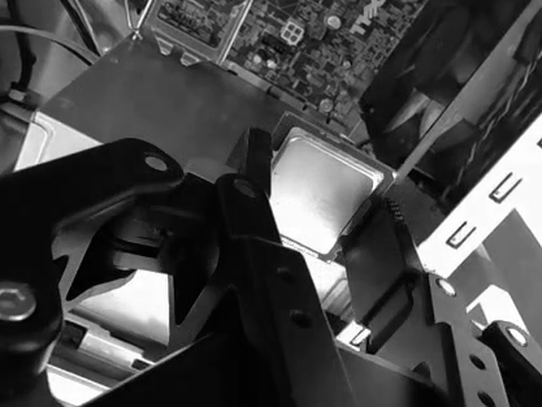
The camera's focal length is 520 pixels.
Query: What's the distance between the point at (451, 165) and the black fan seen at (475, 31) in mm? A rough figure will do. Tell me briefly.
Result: It comes to 52mm.
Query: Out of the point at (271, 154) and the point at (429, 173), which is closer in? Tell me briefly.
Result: The closer one is the point at (271, 154).
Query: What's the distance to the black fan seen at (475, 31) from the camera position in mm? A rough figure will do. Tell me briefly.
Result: Roughly 189mm from the viewpoint.
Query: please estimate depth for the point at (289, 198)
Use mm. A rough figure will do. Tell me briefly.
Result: Looks like 151mm.
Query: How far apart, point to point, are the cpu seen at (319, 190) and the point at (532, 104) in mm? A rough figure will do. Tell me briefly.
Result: Straight line: 75mm.
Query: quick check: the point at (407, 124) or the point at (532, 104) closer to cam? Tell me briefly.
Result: The point at (532, 104) is closer to the camera.
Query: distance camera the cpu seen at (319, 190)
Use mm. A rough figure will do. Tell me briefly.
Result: I'd say 149mm.
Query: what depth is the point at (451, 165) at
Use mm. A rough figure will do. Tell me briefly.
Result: The point at (451, 165) sits about 180mm away.
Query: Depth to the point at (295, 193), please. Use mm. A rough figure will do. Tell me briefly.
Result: Looks like 150mm.
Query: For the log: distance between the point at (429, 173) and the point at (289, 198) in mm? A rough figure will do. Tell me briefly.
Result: Looks like 63mm.
